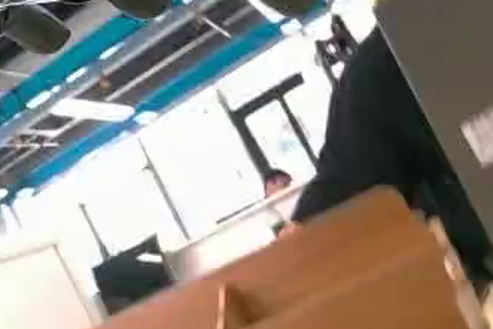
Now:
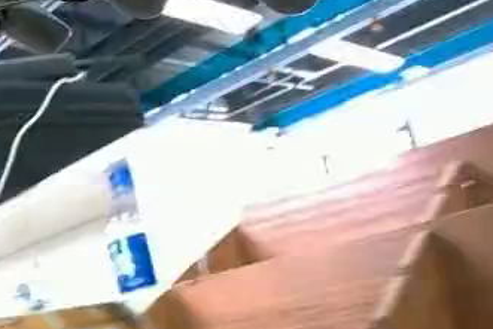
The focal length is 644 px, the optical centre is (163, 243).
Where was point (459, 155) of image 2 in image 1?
[223, 282]
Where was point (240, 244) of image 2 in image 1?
out of view
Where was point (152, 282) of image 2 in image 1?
out of view
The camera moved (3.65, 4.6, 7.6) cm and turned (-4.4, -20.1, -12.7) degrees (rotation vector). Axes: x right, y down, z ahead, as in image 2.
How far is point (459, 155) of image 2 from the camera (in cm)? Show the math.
Match in image 1: (223, 282)
Lens distortion: small
Without the rotation = (223, 282) rotated by (4.4, 20.1, 12.7) degrees = (461, 274)
Parallax in y = 274 - 155 = 119 px
Pixels from centre = 274 - 243 = 31 px
Depth = (focal length · move down - pixels from centre · move ahead) / parallax = (644 · 4.6 - 31 · 7.6) / 119 = (2962.4 - 235.6) / 119 = 2726.8 / 119 = 22.9 cm
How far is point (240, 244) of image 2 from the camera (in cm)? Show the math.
Match in image 1: out of view, so can't triangulate
Depth by eye ≈ 29.1 cm
